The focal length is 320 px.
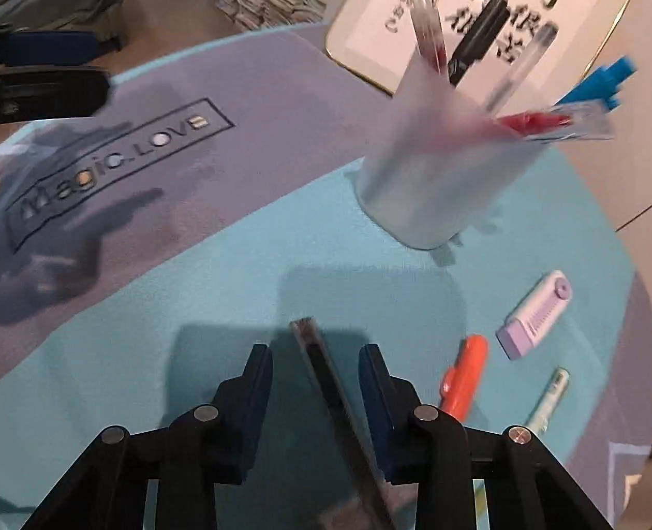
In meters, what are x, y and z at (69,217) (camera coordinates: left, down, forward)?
(0.144, -0.028, 0.135)

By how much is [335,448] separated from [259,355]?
0.196ft

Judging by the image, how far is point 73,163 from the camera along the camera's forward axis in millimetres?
148

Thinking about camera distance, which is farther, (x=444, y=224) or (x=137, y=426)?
(x=444, y=224)

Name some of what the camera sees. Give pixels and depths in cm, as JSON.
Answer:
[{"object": "orange marker", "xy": [463, 376], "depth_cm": 14.2}, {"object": "dark pen", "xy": [344, 424], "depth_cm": 13.0}, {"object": "teal mat", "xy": [164, 311], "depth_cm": 13.2}, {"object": "green pen", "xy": [547, 400], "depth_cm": 14.9}, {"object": "purple correction tape", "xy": [534, 315], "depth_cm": 16.0}, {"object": "small eraser", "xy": [344, 519], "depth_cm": 10.9}]

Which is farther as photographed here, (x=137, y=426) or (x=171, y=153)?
(x=171, y=153)

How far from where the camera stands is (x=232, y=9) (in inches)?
41.97

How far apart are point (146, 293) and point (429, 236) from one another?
14.5 centimetres

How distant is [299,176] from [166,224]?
0.260 ft

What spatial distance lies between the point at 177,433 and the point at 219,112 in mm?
191

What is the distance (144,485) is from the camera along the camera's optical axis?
59 mm

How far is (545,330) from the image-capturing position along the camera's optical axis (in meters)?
0.16

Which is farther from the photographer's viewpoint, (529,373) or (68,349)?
(529,373)

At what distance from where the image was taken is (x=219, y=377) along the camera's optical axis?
0.13 metres

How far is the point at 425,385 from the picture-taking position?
0.476ft

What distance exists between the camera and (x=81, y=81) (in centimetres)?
6.9

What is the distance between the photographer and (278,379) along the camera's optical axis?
0.13 m

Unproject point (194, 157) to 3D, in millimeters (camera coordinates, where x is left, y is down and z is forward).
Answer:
(77, -64, 169)
